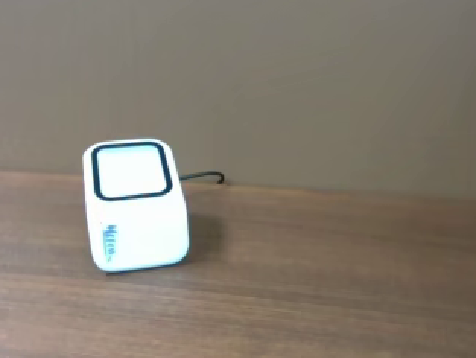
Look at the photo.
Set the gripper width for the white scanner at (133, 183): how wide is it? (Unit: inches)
3.4in

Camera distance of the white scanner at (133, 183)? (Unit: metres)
0.469m

